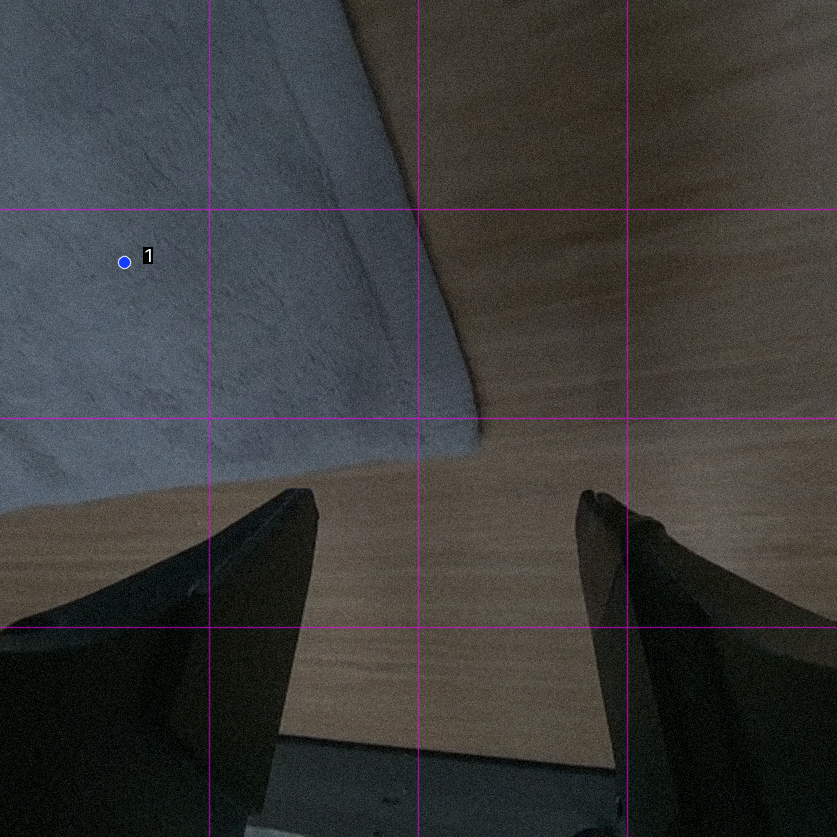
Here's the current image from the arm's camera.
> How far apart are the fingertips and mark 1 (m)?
0.104
